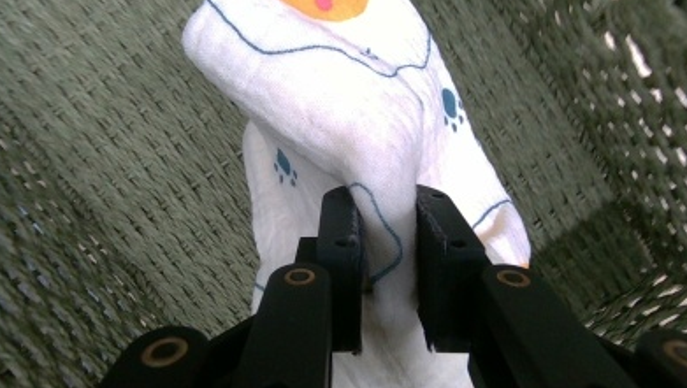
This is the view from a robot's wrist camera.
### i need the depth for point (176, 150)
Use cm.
~21cm

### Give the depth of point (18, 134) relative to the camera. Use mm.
~215mm

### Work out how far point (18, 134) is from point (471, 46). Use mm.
~253mm

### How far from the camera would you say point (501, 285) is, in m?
~0.07m

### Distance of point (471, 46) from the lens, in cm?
~20cm

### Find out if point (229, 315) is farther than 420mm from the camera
No

